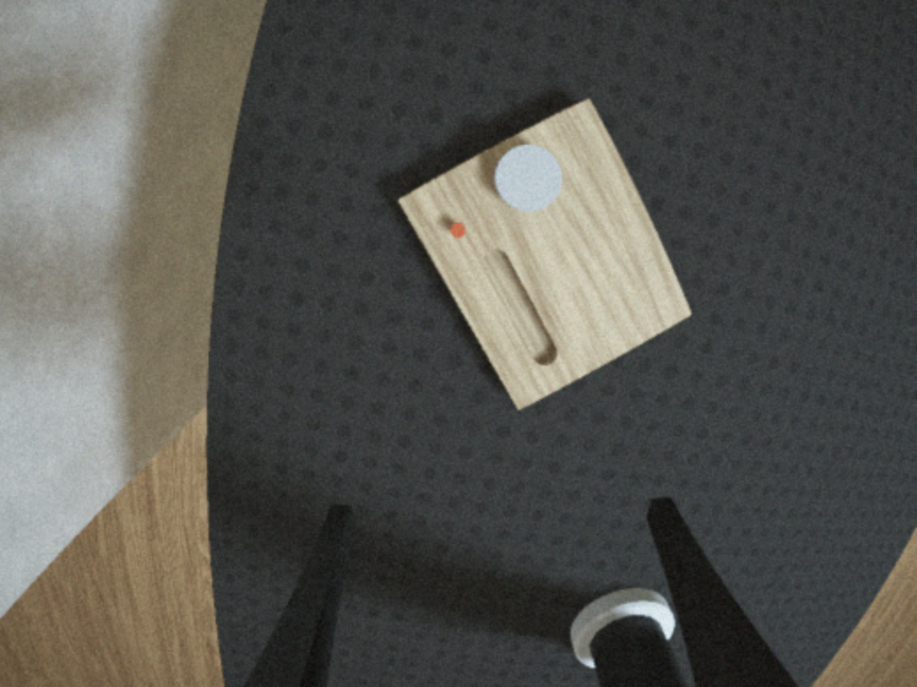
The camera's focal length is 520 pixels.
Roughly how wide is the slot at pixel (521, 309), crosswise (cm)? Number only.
1.5

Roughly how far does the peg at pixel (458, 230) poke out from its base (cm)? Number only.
1.0

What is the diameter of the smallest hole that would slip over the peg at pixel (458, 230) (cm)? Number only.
0.8

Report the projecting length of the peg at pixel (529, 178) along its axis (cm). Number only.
1.3

